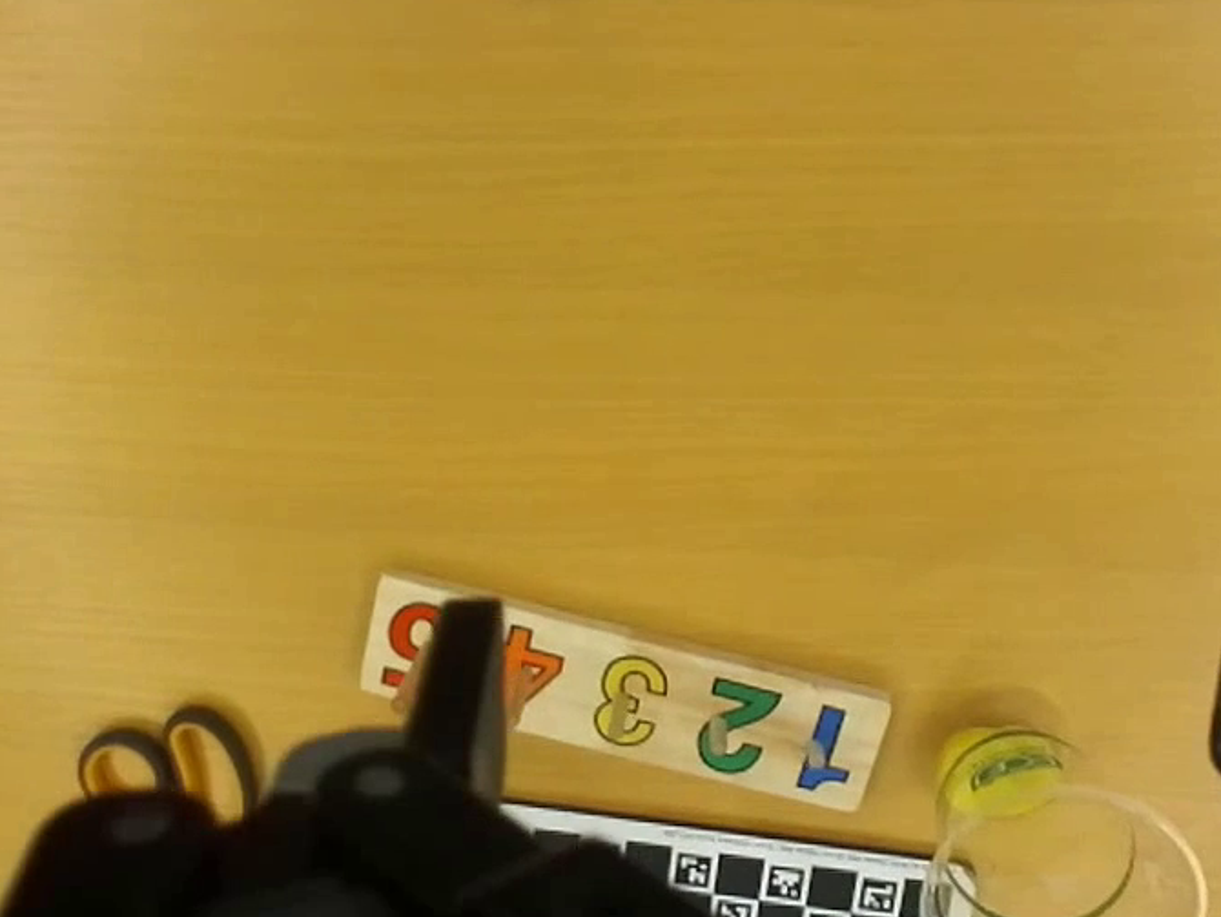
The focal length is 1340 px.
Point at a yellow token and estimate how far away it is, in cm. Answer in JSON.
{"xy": [1001, 762], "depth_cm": 53.7}
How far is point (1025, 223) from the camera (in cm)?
49.3
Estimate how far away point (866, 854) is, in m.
0.57
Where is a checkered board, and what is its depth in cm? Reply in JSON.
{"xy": [806, 896], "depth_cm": 57.6}
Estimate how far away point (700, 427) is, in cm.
52.7
